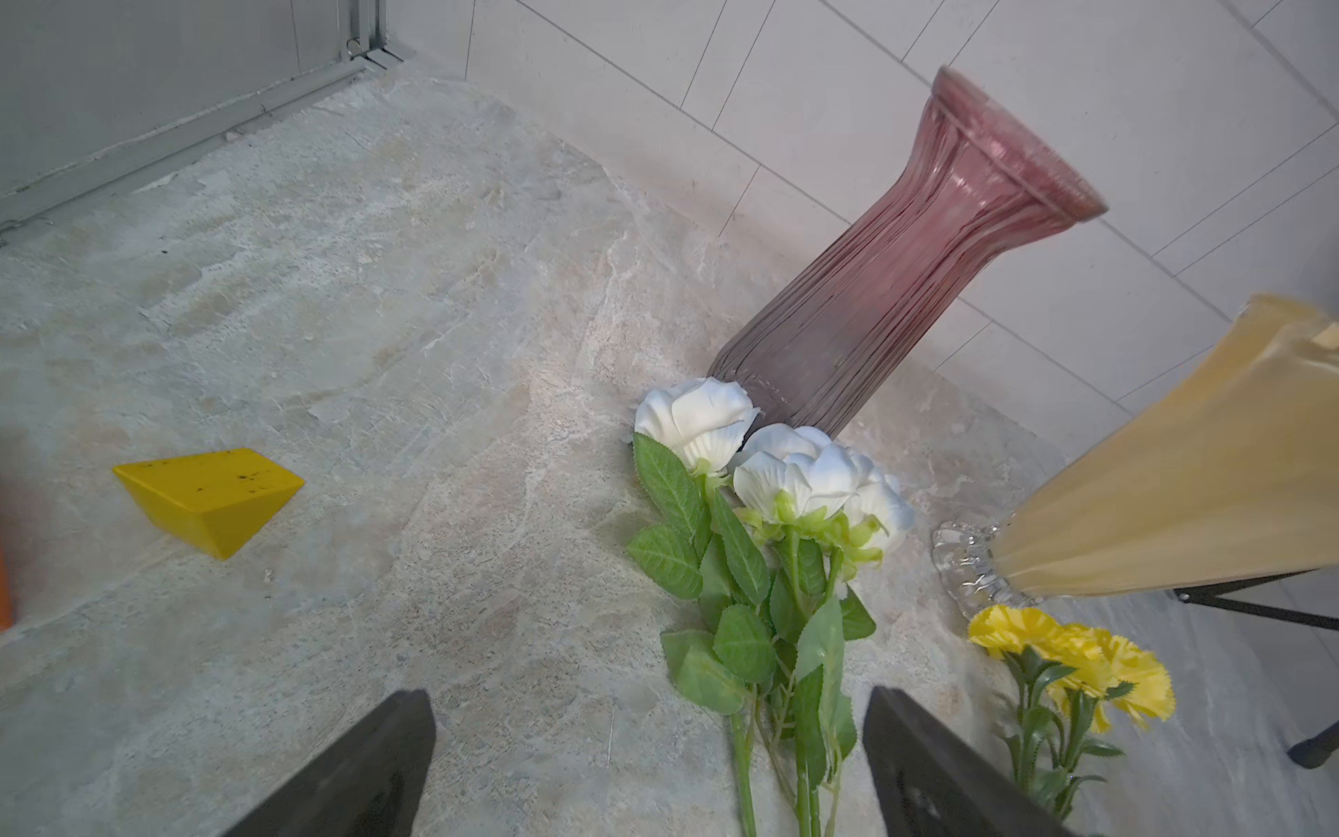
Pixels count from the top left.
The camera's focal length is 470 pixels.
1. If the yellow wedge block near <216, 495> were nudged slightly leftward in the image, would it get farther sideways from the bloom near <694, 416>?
yes
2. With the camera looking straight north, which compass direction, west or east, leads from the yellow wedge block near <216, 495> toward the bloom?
east
